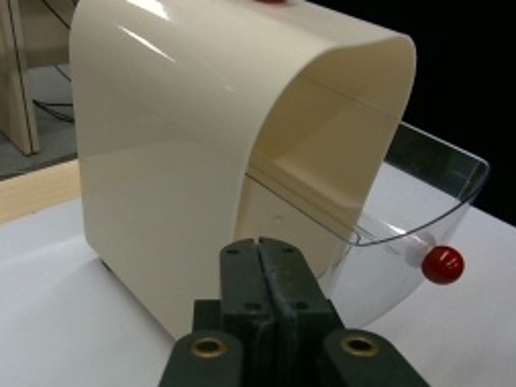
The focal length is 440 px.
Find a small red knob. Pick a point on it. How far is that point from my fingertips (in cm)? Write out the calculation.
Where the fingertips would meet: at (258, 274), depth ≈ 11.4 cm
Small red knob: at (443, 259), depth ≈ 19.1 cm
Forward = object depth − fingertip depth = 19.1 − 11.4 = 7.7 cm
Right of the fingertips ≈ 8.7 cm
Down from the fingertips ≈ -0.1 cm
Distance = √(forward² + right² + down²) = √(7.7² + 8.7² + (-0.1)²) = 11.6 cm
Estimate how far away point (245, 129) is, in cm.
17.5
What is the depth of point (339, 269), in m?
0.163
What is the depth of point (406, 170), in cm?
25.4
